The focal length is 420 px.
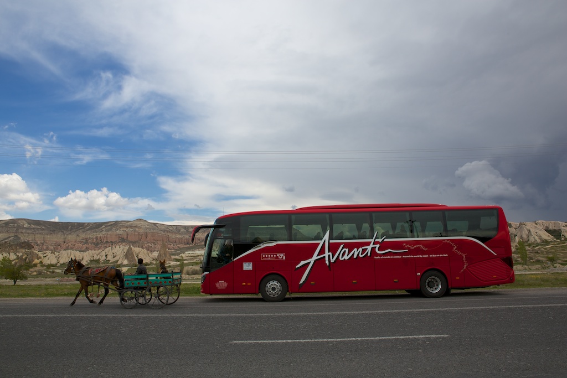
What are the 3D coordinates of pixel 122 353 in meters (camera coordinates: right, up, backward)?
(-2.79, -2.87, -7.26)

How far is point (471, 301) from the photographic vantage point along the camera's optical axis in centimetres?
1459

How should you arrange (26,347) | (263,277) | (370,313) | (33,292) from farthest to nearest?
(33,292) → (263,277) → (370,313) → (26,347)

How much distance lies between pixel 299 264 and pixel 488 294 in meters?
8.23

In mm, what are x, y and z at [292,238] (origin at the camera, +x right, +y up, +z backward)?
(375, -2021, -17141)

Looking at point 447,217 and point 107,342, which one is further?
point 447,217

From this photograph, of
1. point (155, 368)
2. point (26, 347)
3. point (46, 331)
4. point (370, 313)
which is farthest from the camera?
point (370, 313)

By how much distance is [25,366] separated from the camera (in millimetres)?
6609

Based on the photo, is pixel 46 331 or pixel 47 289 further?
pixel 47 289

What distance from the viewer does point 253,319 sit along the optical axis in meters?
11.0

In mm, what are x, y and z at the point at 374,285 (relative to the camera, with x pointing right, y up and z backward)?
(3719, -3958, -17172)

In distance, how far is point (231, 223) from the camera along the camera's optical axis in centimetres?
1733

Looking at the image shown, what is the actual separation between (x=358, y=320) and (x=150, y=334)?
4938 mm

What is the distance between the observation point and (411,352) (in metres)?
7.07

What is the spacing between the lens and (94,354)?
7246 mm

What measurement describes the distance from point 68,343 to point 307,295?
13516mm

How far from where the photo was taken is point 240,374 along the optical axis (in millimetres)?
6008

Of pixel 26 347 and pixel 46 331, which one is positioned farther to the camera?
pixel 46 331

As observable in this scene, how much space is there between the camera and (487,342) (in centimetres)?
769

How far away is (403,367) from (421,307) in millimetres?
7147

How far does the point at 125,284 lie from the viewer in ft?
47.6

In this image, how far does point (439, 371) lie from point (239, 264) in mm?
11668

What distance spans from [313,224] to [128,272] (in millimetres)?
59964
